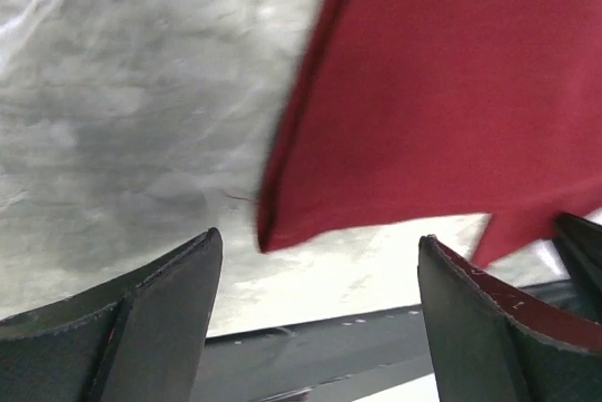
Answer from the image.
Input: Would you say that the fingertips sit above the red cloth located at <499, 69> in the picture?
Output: no
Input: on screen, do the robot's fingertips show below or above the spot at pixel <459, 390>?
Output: above
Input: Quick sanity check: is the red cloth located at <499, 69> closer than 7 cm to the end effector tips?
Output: no
